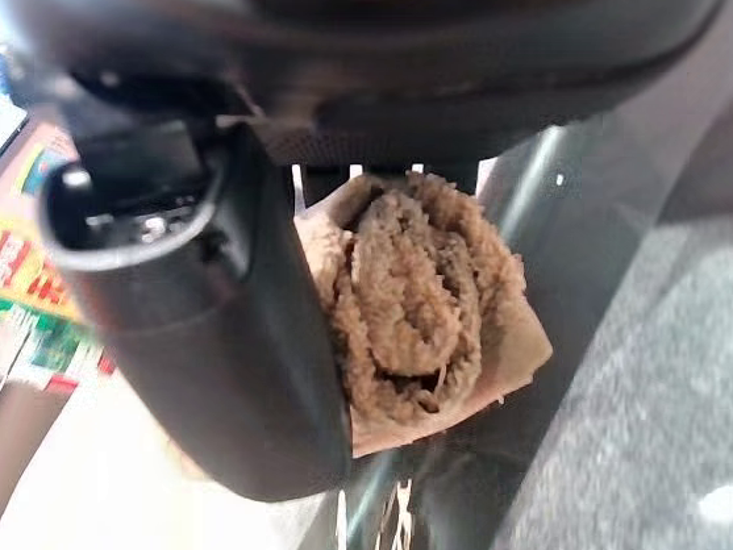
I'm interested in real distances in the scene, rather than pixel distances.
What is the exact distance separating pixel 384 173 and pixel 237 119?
0.032 metres

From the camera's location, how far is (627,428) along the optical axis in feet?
0.406

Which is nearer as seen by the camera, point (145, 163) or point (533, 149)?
point (145, 163)

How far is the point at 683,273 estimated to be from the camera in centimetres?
12.9

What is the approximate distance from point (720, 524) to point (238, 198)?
5.32 inches

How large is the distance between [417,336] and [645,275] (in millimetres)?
99

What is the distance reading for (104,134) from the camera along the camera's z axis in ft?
0.186

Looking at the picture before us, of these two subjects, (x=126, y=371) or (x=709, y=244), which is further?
(x=709, y=244)

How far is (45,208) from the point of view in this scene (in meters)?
0.062

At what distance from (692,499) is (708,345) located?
0.142ft

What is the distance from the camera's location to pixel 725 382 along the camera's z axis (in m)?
0.117

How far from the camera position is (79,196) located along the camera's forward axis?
6.2cm

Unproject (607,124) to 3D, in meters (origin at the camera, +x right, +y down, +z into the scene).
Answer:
(0.094, -0.059, 0.160)

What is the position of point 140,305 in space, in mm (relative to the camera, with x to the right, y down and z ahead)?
(-37, 5, 63)

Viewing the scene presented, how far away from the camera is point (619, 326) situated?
0.134 meters

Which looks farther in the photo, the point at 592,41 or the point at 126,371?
the point at 126,371

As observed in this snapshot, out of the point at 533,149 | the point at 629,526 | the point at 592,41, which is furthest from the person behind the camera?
the point at 533,149

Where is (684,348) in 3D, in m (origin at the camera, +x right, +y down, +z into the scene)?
(0.095, 0.022, 0.123)

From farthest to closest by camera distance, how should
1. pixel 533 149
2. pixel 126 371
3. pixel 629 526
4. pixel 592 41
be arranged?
pixel 533 149, pixel 629 526, pixel 126 371, pixel 592 41

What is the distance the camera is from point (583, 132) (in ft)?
0.538

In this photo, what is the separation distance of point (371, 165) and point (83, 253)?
2.07 inches

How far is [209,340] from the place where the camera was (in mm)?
70

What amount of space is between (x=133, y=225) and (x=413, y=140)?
0.049 m
